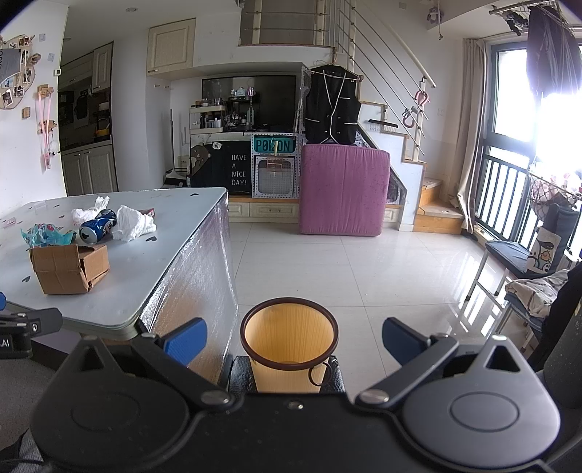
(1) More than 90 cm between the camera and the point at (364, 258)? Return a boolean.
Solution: true
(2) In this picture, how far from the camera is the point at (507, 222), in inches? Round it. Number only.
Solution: 81
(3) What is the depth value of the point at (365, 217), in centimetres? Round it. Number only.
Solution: 226
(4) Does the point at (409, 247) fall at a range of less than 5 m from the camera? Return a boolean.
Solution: true
